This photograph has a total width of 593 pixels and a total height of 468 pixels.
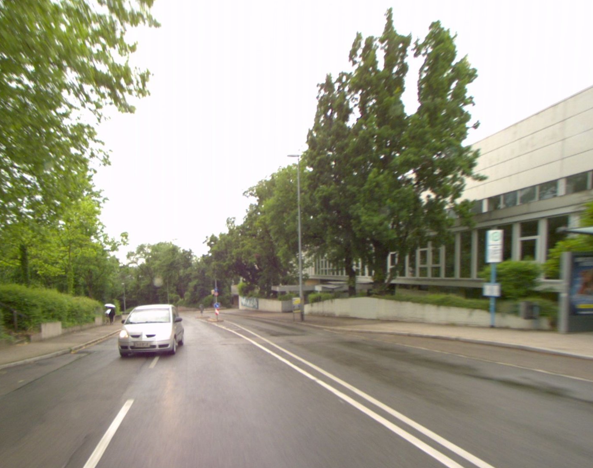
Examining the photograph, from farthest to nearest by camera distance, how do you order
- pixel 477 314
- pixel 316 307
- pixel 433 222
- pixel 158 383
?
pixel 316 307 → pixel 433 222 → pixel 477 314 → pixel 158 383

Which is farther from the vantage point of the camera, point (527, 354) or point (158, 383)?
point (527, 354)

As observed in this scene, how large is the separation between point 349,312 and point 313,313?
636cm

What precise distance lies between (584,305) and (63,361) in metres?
15.4

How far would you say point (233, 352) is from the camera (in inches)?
462

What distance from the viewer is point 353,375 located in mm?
8335

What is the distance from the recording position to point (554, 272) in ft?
54.8

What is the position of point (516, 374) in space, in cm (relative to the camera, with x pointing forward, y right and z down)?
(867, 425, 288)

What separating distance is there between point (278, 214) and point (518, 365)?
21891 mm

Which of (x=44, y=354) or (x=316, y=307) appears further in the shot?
(x=316, y=307)

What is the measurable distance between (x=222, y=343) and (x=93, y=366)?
5818mm

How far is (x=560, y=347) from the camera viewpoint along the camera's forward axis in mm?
11211

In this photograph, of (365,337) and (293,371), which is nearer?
(293,371)

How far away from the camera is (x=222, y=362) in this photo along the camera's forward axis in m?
9.73

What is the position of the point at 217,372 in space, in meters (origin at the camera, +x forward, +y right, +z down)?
(8.43, -1.83, 3.17)

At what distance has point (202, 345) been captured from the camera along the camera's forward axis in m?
13.6

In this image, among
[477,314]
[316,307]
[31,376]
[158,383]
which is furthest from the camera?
[316,307]

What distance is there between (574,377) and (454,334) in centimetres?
688

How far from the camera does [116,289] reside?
114 ft

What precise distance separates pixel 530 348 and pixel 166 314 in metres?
10.3

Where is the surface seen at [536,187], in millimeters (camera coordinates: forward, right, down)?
(29430, 14224, -2484)

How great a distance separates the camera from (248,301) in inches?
2260

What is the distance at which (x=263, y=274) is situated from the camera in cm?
4787
